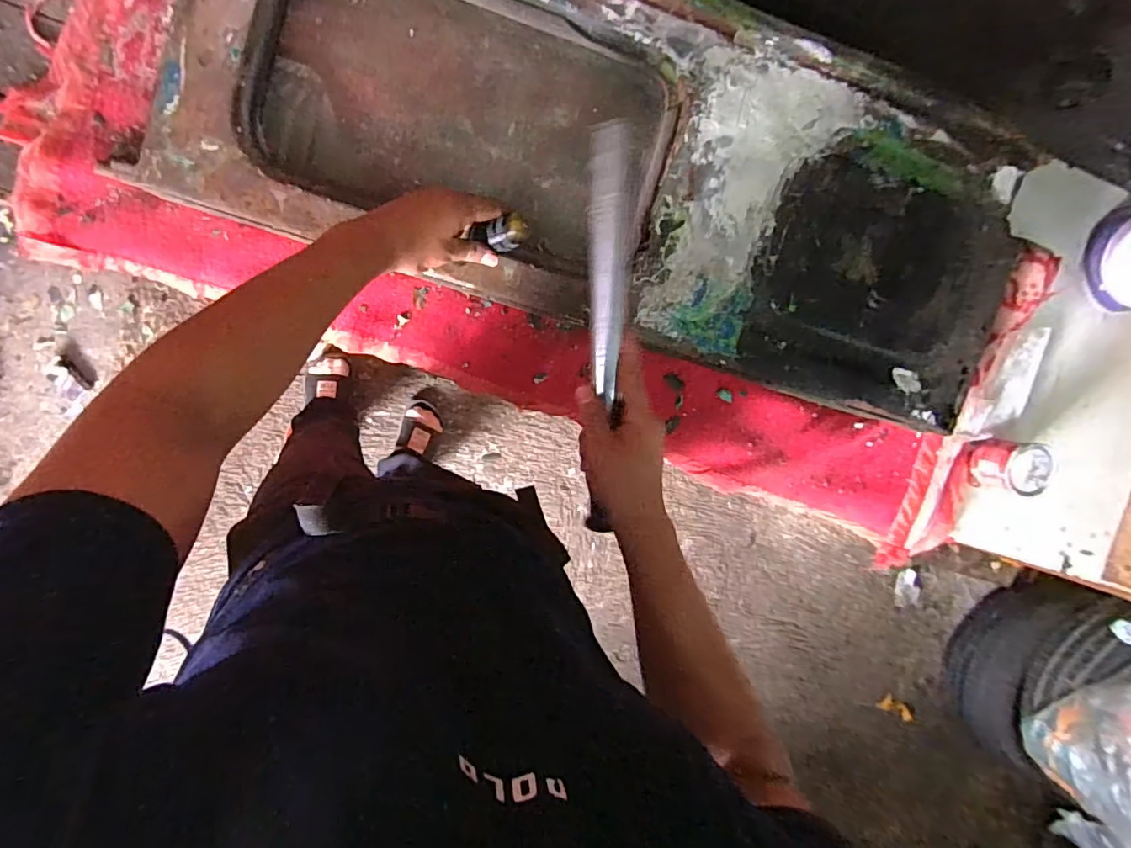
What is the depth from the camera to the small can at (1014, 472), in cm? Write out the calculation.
Edges: (966, 463), (1052, 472)
Physical size across the view: about 12.0 cm
Apparent size = sqrt((1052 - 966)^2 + (472 - 463)^2) = 86 px
Focal length: about 560 px
Distance = focal length * physical size / apparent size = 560 * 12.0 / 86 = 78.1 cm
